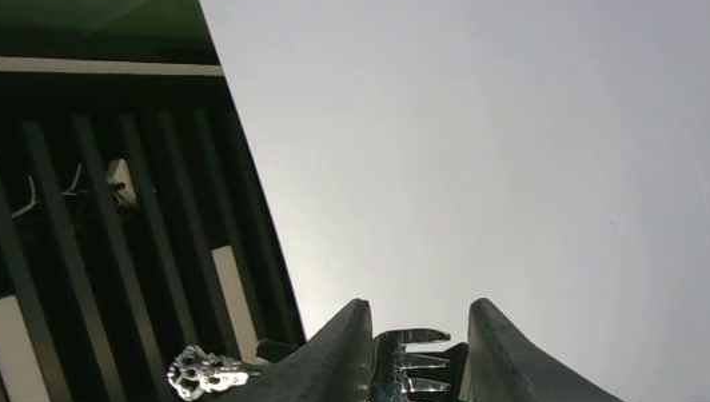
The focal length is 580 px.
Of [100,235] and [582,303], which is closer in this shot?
[582,303]

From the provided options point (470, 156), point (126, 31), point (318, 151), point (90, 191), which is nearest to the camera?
point (470, 156)

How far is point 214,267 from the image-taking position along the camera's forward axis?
198.3 centimetres

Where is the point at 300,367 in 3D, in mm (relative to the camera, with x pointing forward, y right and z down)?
(97, -9, 28)

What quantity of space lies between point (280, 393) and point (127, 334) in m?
1.92

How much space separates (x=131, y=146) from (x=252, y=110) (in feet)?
3.65

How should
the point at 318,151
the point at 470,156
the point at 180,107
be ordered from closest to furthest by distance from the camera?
the point at 470,156, the point at 318,151, the point at 180,107

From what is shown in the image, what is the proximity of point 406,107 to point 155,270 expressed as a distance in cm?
139.1

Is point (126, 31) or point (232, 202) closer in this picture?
point (126, 31)

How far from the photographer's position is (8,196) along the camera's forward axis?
1.69 m

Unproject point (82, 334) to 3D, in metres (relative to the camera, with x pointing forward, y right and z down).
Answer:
(1.757, -0.790, 0.393)

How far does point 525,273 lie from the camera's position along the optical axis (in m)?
0.66

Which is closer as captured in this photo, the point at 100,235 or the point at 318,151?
the point at 318,151

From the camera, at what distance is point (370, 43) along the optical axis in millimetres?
732

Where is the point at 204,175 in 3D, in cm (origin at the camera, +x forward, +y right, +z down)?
(199.7, -49.0, -8.0)

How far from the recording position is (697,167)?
1.760 ft

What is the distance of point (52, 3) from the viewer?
148.7cm

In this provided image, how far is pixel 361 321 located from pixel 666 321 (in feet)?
1.87

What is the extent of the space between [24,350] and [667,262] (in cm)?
169.7

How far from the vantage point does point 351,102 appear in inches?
30.17

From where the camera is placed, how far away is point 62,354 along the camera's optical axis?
1740mm

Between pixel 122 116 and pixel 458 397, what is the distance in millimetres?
1804

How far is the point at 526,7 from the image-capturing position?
61.0 centimetres
